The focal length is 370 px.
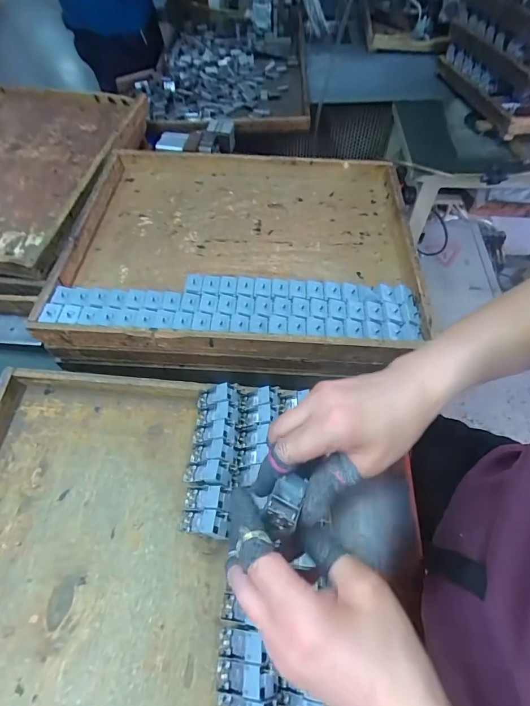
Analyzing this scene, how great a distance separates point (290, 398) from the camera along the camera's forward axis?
474mm

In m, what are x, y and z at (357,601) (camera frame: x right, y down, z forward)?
(0.053, 0.143, 0.213)

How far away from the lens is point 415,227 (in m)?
0.908

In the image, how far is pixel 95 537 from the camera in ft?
1.283

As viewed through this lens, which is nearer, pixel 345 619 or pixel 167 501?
pixel 345 619

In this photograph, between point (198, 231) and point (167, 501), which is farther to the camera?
point (198, 231)

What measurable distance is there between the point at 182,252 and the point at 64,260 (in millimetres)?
161

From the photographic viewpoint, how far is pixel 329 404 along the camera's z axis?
0.263 m

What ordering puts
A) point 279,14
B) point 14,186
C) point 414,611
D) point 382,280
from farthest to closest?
point 279,14 → point 14,186 → point 382,280 → point 414,611

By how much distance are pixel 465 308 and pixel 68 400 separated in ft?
3.757

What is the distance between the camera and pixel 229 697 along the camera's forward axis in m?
0.319

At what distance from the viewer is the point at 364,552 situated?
431 millimetres

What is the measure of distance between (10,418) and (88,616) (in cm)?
23.3

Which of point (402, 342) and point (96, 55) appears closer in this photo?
point (402, 342)

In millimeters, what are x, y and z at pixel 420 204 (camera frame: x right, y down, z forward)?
(352, -336, 836)

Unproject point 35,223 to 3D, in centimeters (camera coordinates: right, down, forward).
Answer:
(-38.2, -21.6, 61.7)

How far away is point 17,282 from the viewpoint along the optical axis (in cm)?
56.5

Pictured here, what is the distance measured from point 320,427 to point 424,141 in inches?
41.63

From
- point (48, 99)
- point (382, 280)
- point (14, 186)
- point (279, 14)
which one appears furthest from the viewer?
point (279, 14)

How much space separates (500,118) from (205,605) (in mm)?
983

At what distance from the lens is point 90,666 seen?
13.27 inches

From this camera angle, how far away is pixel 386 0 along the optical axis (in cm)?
113.4

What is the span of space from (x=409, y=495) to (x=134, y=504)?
0.330 meters
